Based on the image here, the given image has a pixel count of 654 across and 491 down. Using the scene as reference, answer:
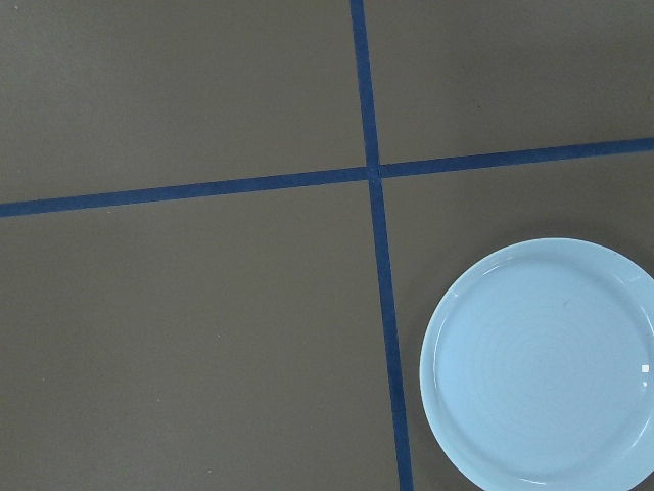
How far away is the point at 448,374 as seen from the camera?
0.351 m

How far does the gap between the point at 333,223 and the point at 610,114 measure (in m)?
0.219

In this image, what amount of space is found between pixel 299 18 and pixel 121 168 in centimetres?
17.4

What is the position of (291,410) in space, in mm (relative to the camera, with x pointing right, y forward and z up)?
(-26, 356, -115)

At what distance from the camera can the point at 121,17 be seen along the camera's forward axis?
0.363 m

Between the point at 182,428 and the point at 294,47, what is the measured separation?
0.969ft

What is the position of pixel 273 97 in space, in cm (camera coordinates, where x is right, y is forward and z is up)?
(-4.0, 35.9, 11.7)

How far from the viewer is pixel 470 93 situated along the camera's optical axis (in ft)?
1.169

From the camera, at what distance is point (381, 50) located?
0.358 metres

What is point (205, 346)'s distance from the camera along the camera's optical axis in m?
0.358

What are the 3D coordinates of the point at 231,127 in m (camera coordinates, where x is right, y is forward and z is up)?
(-0.071, 0.360, 0.095)

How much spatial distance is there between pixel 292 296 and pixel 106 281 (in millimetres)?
140

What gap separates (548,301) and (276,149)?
22.7 cm

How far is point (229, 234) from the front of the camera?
1.177 feet

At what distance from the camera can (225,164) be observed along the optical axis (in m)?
0.360

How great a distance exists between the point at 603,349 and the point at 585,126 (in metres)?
0.163

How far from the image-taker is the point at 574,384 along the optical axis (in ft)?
1.142

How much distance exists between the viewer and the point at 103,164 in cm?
36.2
